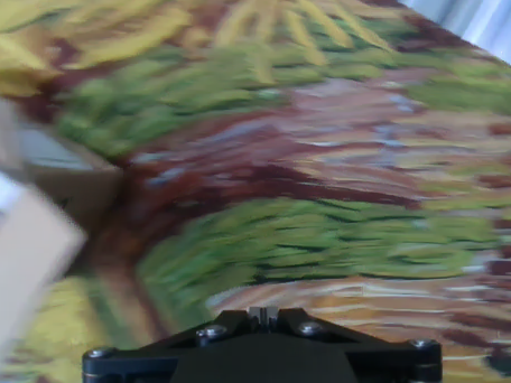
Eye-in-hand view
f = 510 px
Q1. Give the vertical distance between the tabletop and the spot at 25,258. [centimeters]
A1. 15 cm.

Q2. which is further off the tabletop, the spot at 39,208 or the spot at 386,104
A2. The spot at 39,208.

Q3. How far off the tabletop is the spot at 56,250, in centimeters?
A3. 16 cm.

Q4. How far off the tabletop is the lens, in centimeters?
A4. 40 cm.

